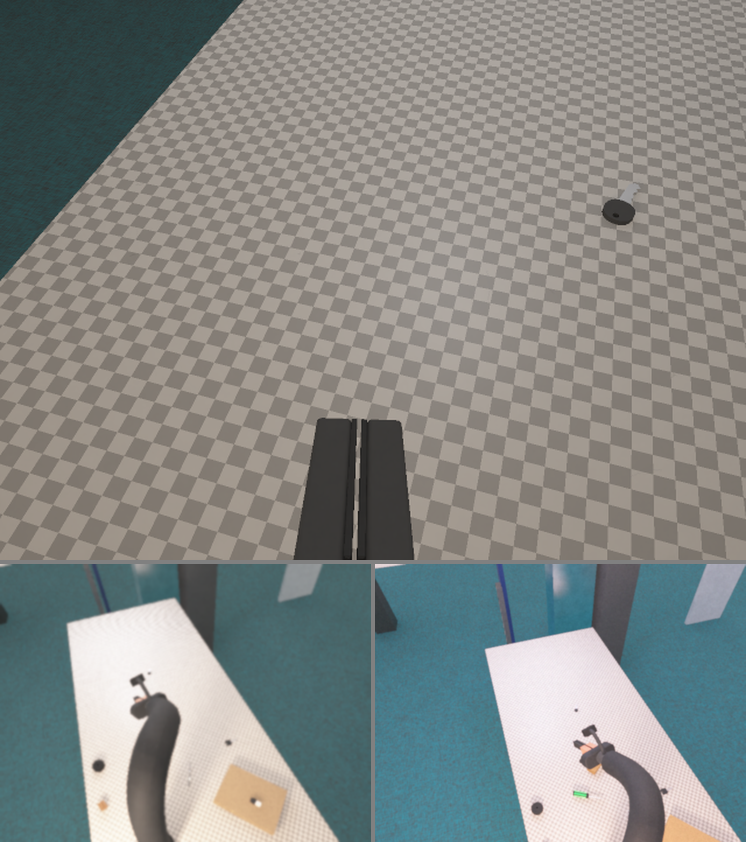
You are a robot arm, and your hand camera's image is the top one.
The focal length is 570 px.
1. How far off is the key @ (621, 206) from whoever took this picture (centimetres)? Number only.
36.5
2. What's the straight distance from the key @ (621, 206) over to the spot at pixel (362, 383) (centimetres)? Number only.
20.6
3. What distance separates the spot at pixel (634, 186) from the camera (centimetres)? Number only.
37.8
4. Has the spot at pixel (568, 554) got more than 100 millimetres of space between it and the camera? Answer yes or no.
Yes
